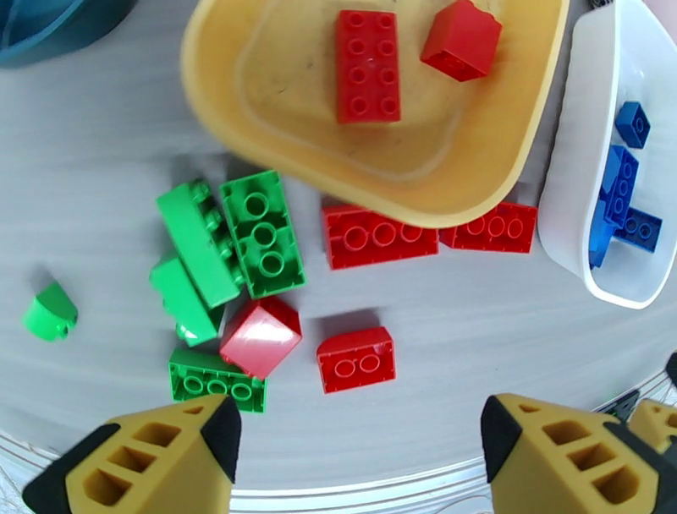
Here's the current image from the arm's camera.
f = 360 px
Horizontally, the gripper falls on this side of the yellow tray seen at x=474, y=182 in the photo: left
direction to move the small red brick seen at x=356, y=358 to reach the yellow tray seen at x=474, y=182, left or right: right
